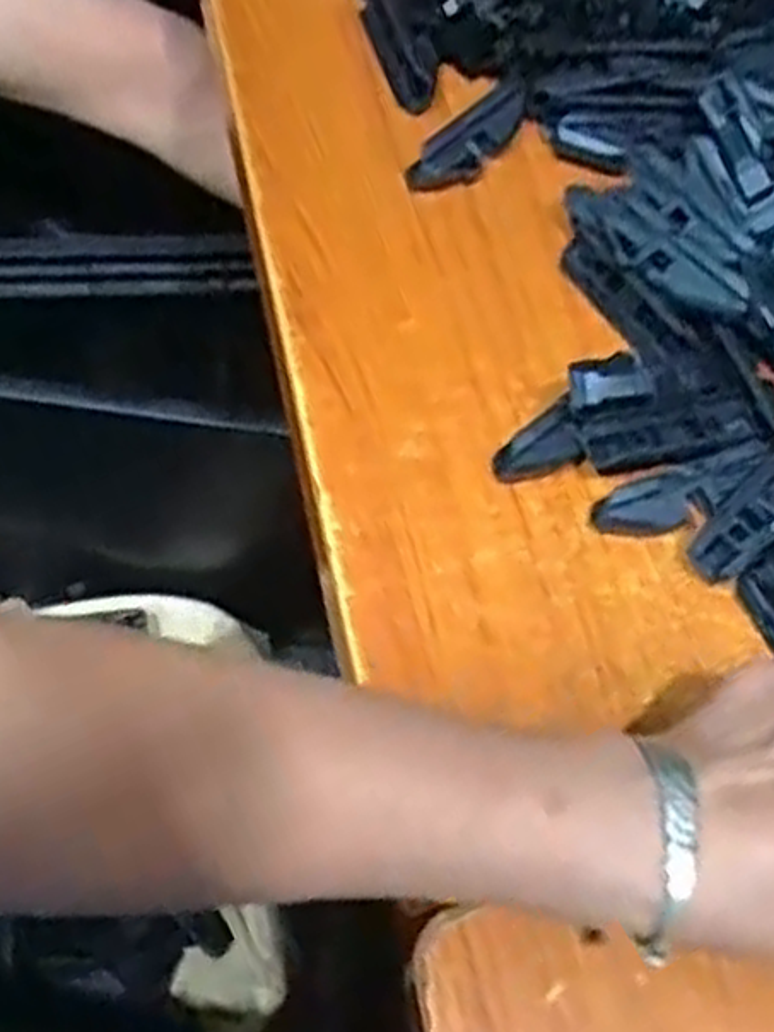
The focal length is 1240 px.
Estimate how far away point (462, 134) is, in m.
0.53
